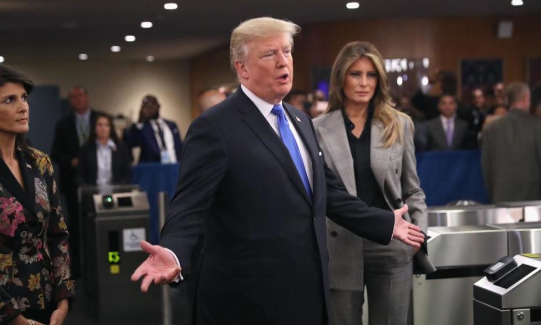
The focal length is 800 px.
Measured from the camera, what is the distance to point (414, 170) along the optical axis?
317 centimetres

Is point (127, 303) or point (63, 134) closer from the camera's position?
point (127, 303)

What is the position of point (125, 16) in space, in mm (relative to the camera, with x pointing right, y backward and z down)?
(-1938, -10773, -1953)

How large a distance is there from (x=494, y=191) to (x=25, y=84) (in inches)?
182

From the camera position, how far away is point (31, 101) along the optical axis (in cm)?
1565

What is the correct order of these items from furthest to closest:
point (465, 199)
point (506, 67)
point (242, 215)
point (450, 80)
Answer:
point (506, 67), point (450, 80), point (465, 199), point (242, 215)

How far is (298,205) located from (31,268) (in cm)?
96

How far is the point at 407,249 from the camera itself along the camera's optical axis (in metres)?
3.02

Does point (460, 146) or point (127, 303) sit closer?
point (127, 303)

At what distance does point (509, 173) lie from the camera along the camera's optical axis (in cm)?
641

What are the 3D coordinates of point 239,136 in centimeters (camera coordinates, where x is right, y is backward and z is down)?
(-9, -235, -7)

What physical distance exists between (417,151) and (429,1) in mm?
3572

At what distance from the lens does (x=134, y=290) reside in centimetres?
582

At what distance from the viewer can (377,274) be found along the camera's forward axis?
3.03 meters

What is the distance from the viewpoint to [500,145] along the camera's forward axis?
21.2ft

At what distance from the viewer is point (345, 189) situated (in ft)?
9.04

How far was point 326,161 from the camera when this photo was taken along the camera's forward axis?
3.04m

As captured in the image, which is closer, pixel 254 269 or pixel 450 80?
pixel 254 269

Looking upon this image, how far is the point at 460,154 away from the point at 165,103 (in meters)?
11.7

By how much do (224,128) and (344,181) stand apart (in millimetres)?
820

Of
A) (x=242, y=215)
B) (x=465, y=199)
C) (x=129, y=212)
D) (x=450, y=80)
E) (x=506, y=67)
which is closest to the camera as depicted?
(x=242, y=215)

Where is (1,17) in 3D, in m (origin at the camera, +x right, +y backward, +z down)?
(-3.54, -10.59, -1.91)

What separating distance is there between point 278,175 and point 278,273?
29cm
